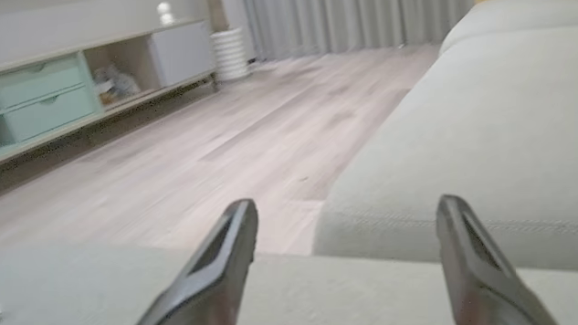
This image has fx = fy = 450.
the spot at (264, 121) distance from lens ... 2.283 metres
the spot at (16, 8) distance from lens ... 2.455 metres
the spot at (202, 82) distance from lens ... 3.536 metres
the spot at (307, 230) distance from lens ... 1.194 metres
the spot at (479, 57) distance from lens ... 1.015 metres
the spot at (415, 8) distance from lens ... 3.411 metres
